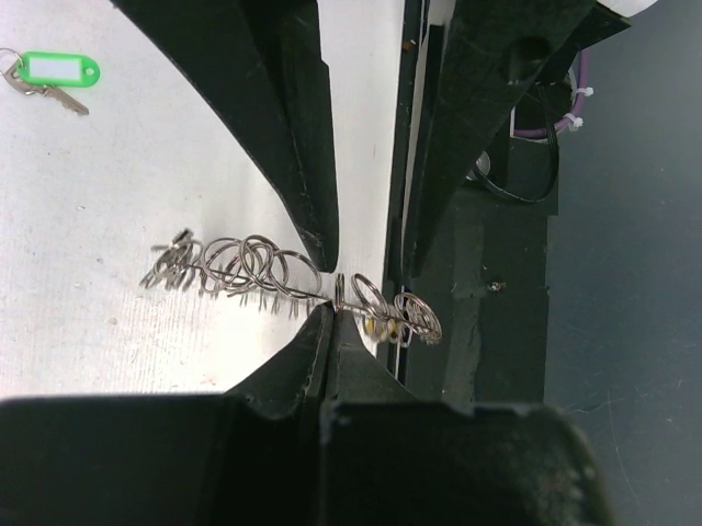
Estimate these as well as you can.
Moving forward 40 cm along where it's aimed, does the hand stay short of the green-tagged key? Yes or no?

No

Side of the green-tagged key with respect to the end effector: left or right?

Left

